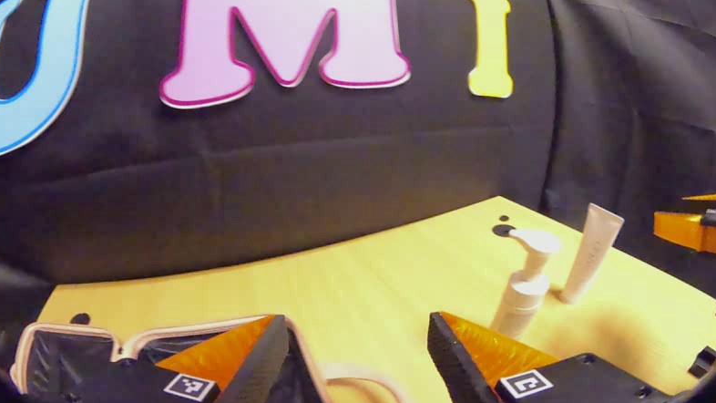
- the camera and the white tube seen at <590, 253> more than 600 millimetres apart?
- No.
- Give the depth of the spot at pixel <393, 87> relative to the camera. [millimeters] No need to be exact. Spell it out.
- Four hundred thirty-three millimetres.
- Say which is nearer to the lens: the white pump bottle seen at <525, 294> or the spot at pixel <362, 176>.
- The white pump bottle seen at <525, 294>.
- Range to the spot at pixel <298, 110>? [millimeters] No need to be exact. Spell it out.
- Three hundred eighty millimetres.
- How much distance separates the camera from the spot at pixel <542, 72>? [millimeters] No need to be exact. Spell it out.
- Five hundred ninety-two millimetres.
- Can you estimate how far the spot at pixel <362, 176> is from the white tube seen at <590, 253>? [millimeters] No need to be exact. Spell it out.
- Three hundred eighty-two millimetres.
